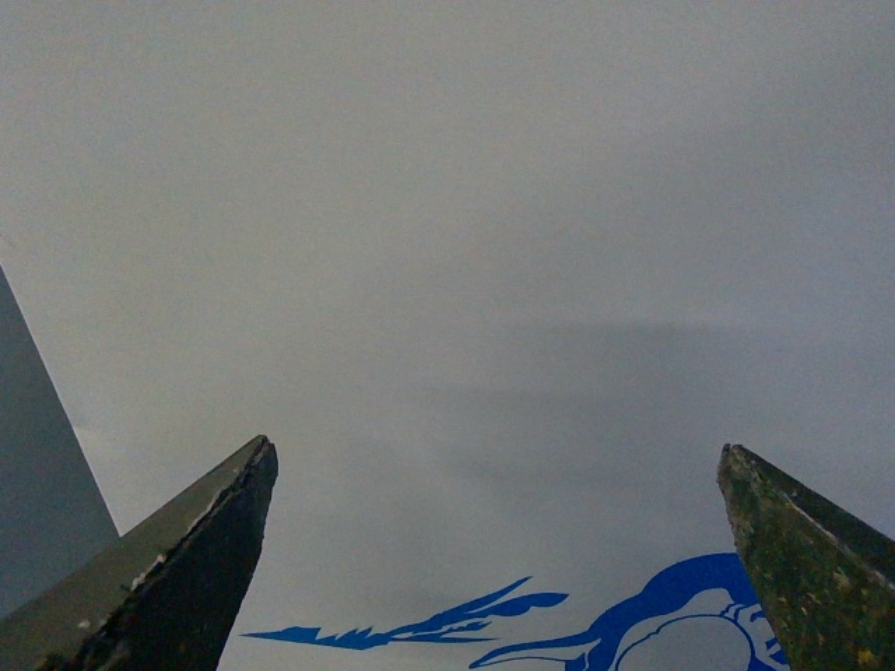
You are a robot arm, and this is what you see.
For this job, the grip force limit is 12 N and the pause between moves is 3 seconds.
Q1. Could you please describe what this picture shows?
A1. Two dark, worn gripper fingers point toward a plain, pale surface with part of a blue printed design along the bottom and a grey area at the left edge.

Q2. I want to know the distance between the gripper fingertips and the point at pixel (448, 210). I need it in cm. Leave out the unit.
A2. 6.4

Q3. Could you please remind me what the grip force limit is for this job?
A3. The grip force limit is 12 N.

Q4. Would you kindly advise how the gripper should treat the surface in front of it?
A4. Touch gently, avoid scratching it

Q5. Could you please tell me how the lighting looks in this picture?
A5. Dim and grainy

